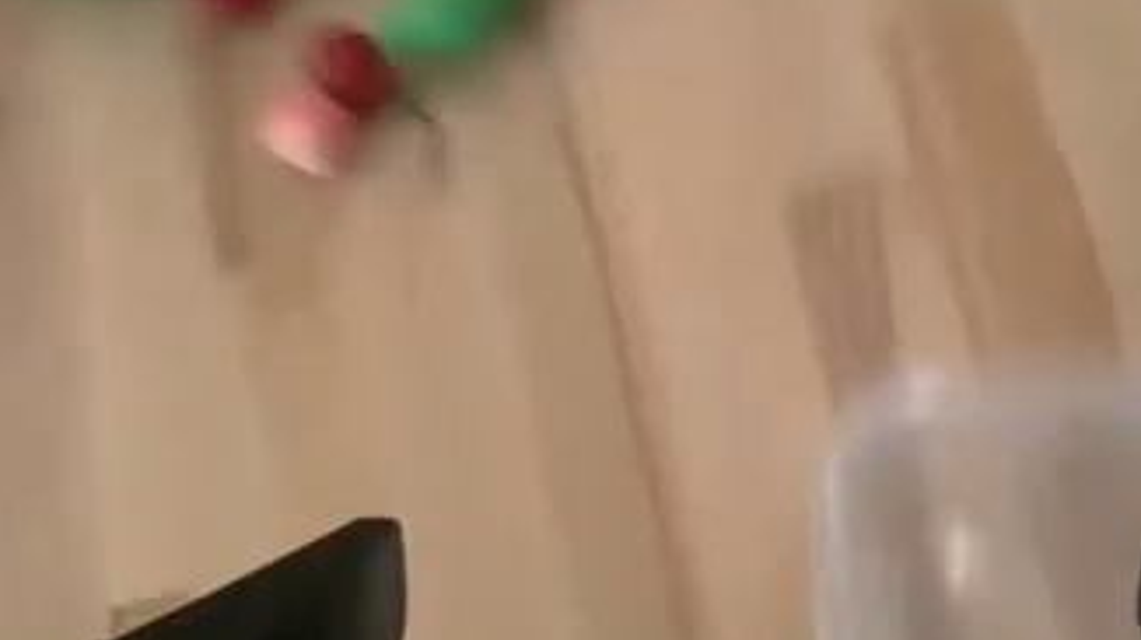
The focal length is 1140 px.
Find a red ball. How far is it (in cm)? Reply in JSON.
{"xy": [351, 68], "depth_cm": 33.8}
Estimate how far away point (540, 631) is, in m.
0.308
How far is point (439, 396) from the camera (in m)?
0.323
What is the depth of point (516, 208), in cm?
33.3
